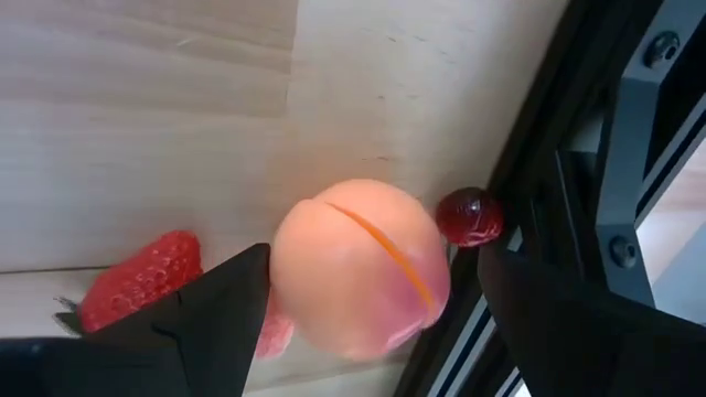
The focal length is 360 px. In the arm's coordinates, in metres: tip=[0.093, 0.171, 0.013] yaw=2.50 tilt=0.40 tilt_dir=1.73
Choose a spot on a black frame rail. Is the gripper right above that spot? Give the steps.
Black frame rail: at (618, 165)
Where the gripper would land: (386, 258)
Offset right in the image: about 0.065 m
Offset up in the image: about 0.027 m
Image right, in the arm's axes = (cos(yaw), sin(yaw)) = (cos(2.50), sin(2.50)) = (-0.801, 0.598)
Image up, in the arm's axes = (-sin(yaw), cos(yaw)) = (-0.598, -0.801)
Move = offset right * image right + offset up * image up = 0.065 * (-0.801, 0.598) + 0.027 * (-0.598, -0.801) = (-0.068, 0.017) m
New position = tip + move = (0.093, 0.171) + (-0.068, 0.017) = (0.025, 0.188) m
Distance to move = sqrt((-0.068)^2 + 0.017^2) = 0.070 m
Lined up (within 0.02 m)? 0.070 >= 0.02, so no
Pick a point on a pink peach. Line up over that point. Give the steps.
Pink peach: at (359, 270)
Where the gripper would land: (386, 258)
Offset right in the image: about -0.013 m
Offset up in the image: about 0.009 m, ignoring height (the point only appears below the landing spot because of the viewpoint)
Image right, in the arm's axes = (cos(yaw), sin(yaw)) = (cos(2.50), sin(2.50)) = (-0.801, 0.598)
Image up, in the arm's axes = (-sin(yaw), cos(yaw)) = (-0.598, -0.801)
Move = offset right * image right + offset up * image up = -0.013 * (-0.801, 0.598) + 0.009 * (-0.598, -0.801) = (0.005, -0.015) m
New position = tip + move = (0.093, 0.171) + (0.005, -0.015) = (0.098, 0.156) m
Distance to move = sqrt(0.005^2 + (-0.015)^2) = 0.016 m
Lined up before moving (within 0.02 m)? 0.016 < 0.02, so yes
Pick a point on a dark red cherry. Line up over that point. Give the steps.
Dark red cherry: at (469, 215)
Where the gripper would land: (386, 258)
Offset right in the image: about 0.035 m
Offset up in the image: about 0.000 m
Image right, in the arm's axes = (cos(yaw), sin(yaw)) = (cos(2.50), sin(2.50)) = (-0.801, 0.598)
Image up, in the arm's axes = (-sin(yaw), cos(yaw)) = (-0.598, -0.801)
Move = offset right * image right + offset up * image up = 0.035 * (-0.801, 0.598) + 0.000 * (-0.598, -0.801) = (-0.028, 0.021) m
New position = tip + move = (0.093, 0.171) + (-0.028, 0.021) = (0.065, 0.192) m
Distance to move = sqrt((-0.028)^2 + 0.021^2) = 0.035 m
Lined up before moving (within 0.02 m)? 0.035 >= 0.02, so no
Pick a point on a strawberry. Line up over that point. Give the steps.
Strawberry: at (139, 280)
Where the gripper would land: (386, 258)
Offset right in the image: about -0.069 m
Offset up in the image: about 0.004 m
Image right, in the arm's axes = (cos(yaw), sin(yaw)) = (cos(2.50), sin(2.50)) = (-0.801, 0.598)
Image up, in the arm's axes = (-sin(yaw), cos(yaw)) = (-0.598, -0.801)
Move = offset right * image right + offset up * image up = -0.069 * (-0.801, 0.598) + 0.004 * (-0.598, -0.801) = (0.053, -0.044) m
New position = tip + move = (0.093, 0.171) + (0.053, -0.044) = (0.146, 0.127) m
Distance to move = sqrt(0.053^2 + (-0.044)^2) = 0.069 m
Lined up before moving (within 0.02 m)? 0.069 >= 0.02, so no
